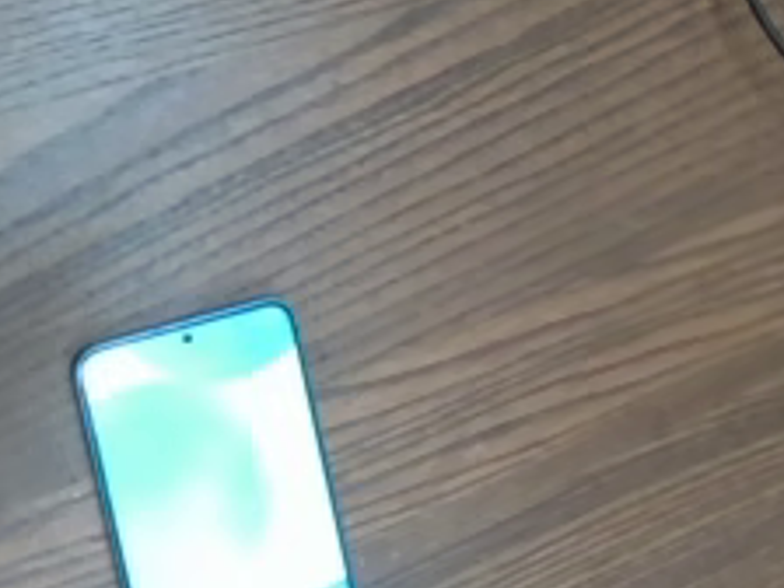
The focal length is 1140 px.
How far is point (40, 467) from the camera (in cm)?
36.6
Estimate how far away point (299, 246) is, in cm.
40.2
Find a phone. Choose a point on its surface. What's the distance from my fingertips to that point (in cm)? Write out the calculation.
Where the fingertips would meet: at (356, 537), depth ≈ 9.5 cm
Phone: at (190, 390), depth ≈ 37.7 cm
Ahead = object depth − fingertip depth = 37.7 − 9.5 = 28.2 cm
Right of the fingertips ≈ -5.8 cm
Down from the fingertips ≈ 5.1 cm
Distance = √(ahead² + right² + down²) = √(28.2² + (-5.8)² + 5.1²) = 29.2 cm
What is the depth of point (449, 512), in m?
0.418
